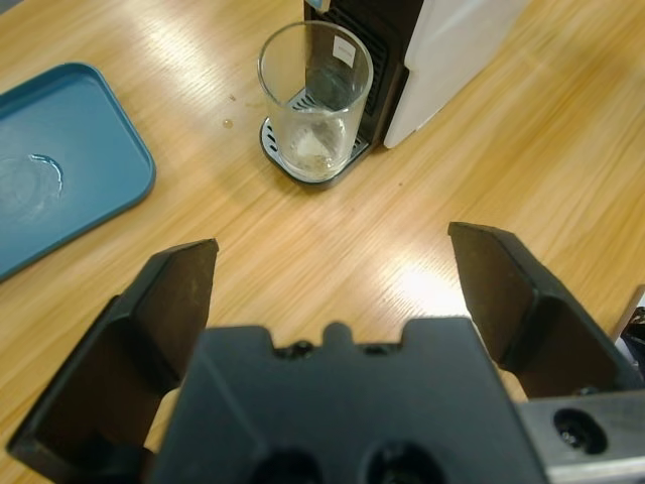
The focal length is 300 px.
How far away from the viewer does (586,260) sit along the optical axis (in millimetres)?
292

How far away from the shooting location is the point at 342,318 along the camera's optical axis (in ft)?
0.856

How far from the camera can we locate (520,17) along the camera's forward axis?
0.362 metres

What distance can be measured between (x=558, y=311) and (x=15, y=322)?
0.355m

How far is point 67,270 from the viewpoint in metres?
0.250

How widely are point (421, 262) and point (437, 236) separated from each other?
3.1cm

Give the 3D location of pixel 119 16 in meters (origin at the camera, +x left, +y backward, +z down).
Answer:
(0.227, -0.313, -0.265)

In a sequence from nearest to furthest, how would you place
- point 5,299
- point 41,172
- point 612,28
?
point 5,299
point 41,172
point 612,28

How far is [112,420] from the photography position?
6.9cm

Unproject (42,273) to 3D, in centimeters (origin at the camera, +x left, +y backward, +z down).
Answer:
(24.1, -24.7, 1.0)

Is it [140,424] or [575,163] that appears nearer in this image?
[140,424]

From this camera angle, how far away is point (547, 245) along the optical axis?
0.293 metres

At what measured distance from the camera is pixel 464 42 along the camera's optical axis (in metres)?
0.222

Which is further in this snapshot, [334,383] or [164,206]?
[164,206]

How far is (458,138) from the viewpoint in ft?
1.026

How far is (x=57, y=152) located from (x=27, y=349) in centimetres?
17.5

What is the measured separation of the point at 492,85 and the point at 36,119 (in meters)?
0.469

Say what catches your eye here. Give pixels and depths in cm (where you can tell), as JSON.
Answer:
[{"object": "white coffee machine", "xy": [454, 51], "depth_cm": 22.3}, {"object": "blue tray", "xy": [60, 162], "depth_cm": 26.8}, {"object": "clear glass tumbler", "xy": [314, 96]}]
